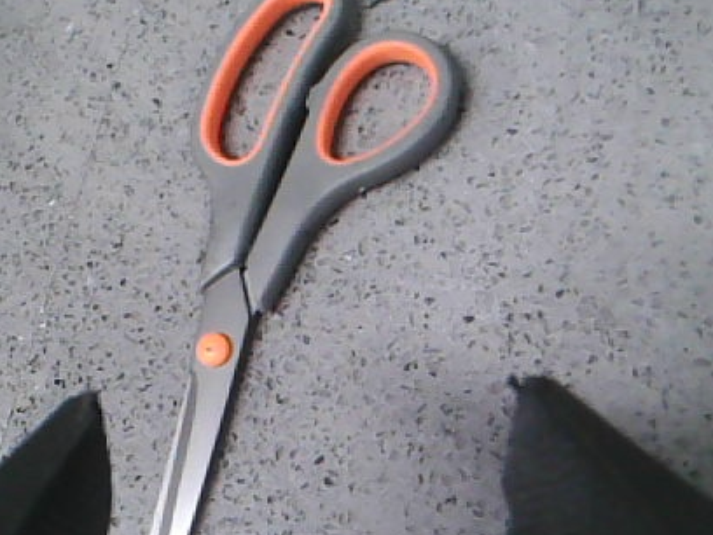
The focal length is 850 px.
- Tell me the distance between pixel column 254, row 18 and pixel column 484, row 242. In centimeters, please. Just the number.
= 10.3
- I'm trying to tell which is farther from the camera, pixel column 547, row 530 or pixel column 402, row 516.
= pixel column 402, row 516
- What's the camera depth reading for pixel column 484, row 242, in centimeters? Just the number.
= 24.2
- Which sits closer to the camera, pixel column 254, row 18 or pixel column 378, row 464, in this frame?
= pixel column 378, row 464
